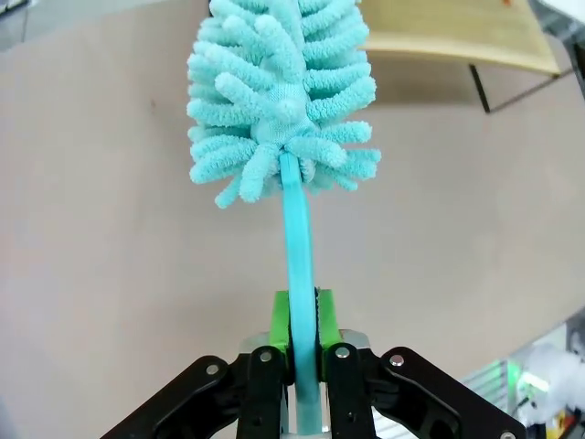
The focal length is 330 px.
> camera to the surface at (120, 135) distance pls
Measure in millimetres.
about 348 mm
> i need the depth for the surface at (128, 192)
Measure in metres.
about 0.348 m
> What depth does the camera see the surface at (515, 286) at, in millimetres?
about 454 mm
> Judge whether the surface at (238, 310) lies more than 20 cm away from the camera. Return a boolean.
true
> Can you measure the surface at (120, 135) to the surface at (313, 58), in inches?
about 12.5 in
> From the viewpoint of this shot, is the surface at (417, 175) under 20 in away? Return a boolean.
true
